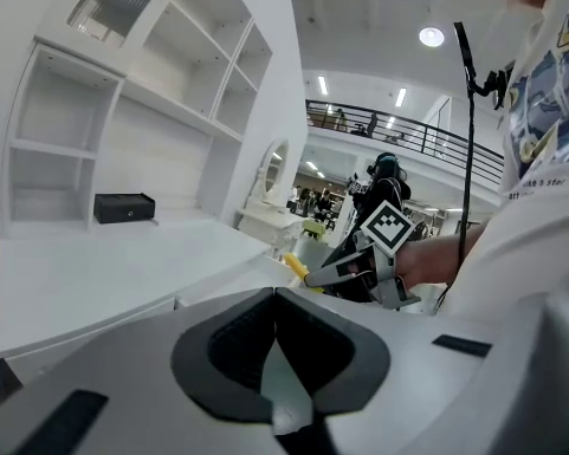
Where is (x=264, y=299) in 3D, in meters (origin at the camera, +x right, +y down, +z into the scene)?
(-0.011, 0.042, 0.100)

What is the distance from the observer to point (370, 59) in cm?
288.5

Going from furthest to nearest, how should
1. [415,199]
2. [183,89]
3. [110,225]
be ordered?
[415,199] > [183,89] > [110,225]

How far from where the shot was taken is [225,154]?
3.228 ft

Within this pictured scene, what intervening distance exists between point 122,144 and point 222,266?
682 millimetres

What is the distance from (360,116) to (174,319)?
5.05 m

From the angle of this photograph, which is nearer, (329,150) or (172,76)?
(172,76)

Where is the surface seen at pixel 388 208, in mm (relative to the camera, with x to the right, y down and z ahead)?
(161, -26, 255)

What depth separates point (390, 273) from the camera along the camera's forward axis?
237 millimetres

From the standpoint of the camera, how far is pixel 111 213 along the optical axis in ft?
1.64

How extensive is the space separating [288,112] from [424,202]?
5.32 meters

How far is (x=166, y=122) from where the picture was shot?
0.68 m

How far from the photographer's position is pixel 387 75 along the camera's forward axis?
10.297 ft

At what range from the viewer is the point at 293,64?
146.1 centimetres

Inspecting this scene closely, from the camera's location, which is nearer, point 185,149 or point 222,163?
point 185,149

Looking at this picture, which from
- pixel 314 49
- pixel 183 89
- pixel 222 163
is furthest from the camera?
pixel 314 49

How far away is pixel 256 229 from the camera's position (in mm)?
1583

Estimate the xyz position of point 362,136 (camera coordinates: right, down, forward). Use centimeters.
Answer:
(187.1, -209.4, 367.4)

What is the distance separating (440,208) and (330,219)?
11.617 feet

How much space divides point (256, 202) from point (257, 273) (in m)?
0.96

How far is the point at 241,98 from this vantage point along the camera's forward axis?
889mm

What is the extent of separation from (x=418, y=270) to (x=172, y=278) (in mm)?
543

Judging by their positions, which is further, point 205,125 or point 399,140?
point 399,140
